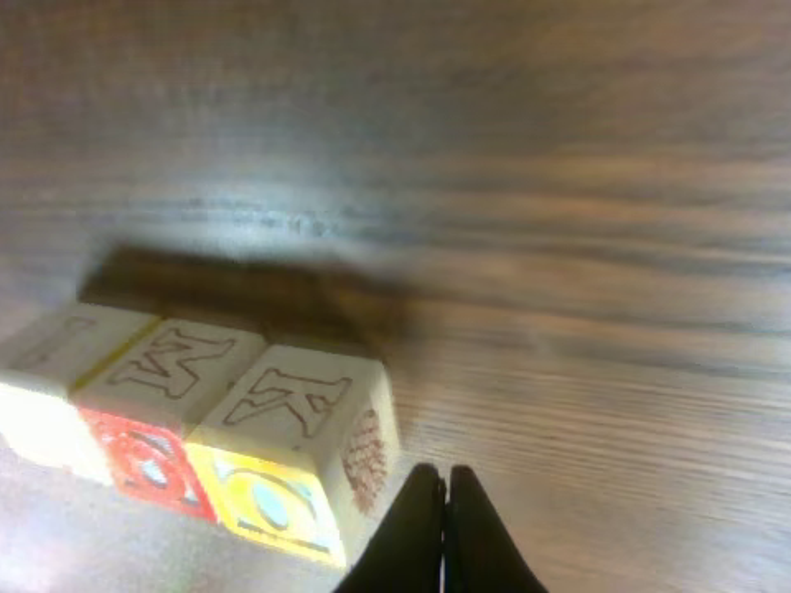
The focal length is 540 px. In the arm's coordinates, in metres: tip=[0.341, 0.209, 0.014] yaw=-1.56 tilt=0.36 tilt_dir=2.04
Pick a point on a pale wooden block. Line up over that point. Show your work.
Pale wooden block: at (25, 376)
Spot straight below the gripper: (473, 406)
Gap right in the picture ≈ -0.090 m
Gap up in the picture ≈ 0.006 m
Picture right, in the arm's axes = (cos(yaw), sin(yaw)) = (cos(-1.56), sin(-1.56)) = (0.011, -1.000)
Picture up, in the arm's axes = (-sin(yaw), cos(yaw)) = (1.000, 0.011)
Move = gap right · picture right + gap up · picture up = -0.090 · (0.011, -1.000) + 0.006 · (1.000, 0.011) = (0.005, 0.090) m
Target = tip + move = (0.341, 0.209) + (0.005, 0.090) = (0.346, 0.299) m
Distance to move = √(0.005² + 0.090²) = 0.090 m
Lined up before moving (within 0.02 m)? 0.090 ≥ 0.02, so no
